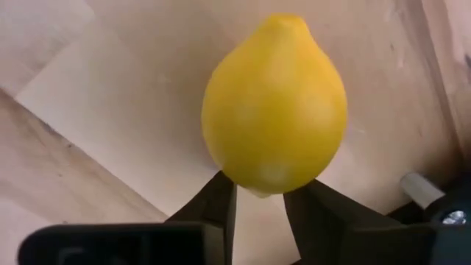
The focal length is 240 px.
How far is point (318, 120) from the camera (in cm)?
6.3
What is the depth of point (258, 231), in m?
0.143
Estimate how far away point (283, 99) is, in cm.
6.1
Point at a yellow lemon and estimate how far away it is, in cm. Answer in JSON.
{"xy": [274, 115], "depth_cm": 6.1}
